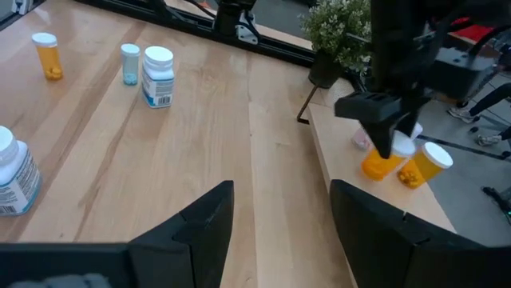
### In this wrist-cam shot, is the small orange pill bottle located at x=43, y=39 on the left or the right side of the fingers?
left

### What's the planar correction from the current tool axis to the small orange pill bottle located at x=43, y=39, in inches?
11.7in left / 2.7in up

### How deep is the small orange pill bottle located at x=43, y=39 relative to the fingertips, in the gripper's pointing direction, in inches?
10.8in

